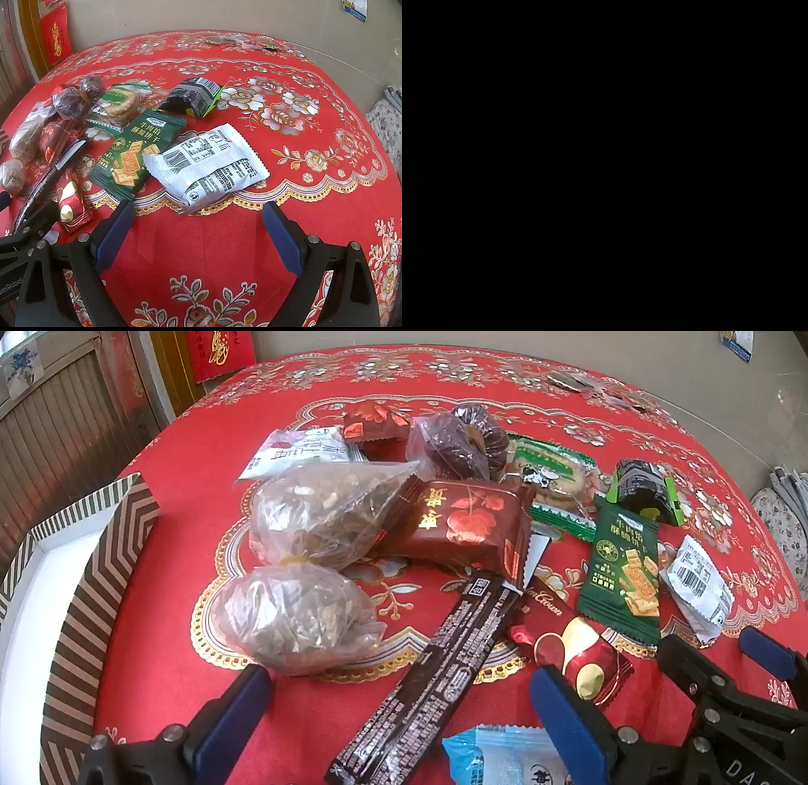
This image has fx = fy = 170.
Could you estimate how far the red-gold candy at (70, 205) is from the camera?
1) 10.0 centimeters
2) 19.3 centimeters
1
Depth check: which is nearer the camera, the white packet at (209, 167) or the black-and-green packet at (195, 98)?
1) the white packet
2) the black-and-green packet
1
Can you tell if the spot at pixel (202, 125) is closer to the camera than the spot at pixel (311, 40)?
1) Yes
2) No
1
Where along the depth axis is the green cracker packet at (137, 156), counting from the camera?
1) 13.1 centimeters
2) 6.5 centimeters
1
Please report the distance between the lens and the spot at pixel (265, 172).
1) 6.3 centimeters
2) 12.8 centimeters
2
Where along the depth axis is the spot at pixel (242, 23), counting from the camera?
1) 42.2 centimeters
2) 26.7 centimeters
1
